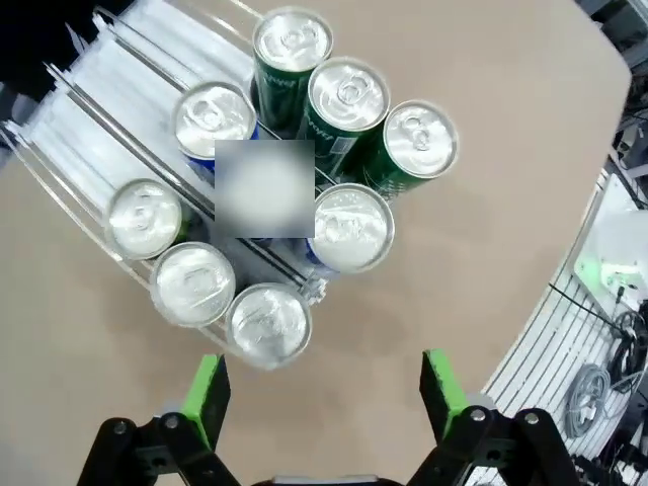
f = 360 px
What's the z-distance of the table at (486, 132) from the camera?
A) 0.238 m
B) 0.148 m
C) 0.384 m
C

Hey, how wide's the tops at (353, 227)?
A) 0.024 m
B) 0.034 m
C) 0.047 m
C

